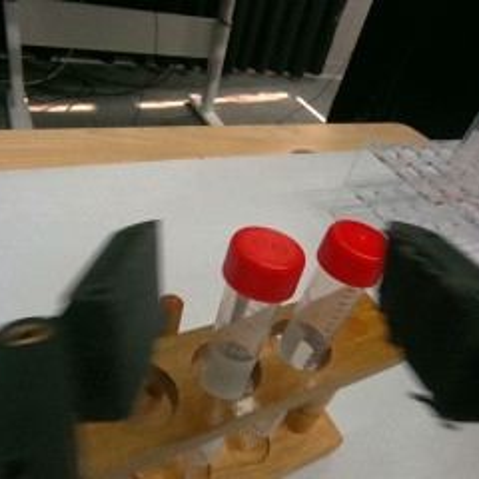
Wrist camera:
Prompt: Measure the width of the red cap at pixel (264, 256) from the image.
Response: roughly 20 millimeters

